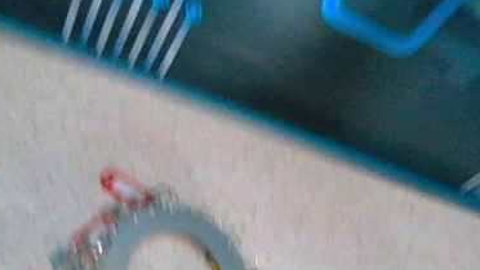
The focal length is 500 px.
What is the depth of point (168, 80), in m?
0.587
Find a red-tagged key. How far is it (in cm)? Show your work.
Position in the image: (124, 189)
Edge pixels: (101, 173), (146, 203)
Span in the image = sqrt((146 - 101)^2 + (203 - 173)^2) = 54 px
Physical span: about 4.9 cm
Depth = focal length * physical span / span in the image = 500 * 4.9 / 54 = 45.4 cm
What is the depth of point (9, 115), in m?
0.444
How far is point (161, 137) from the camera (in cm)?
52.1
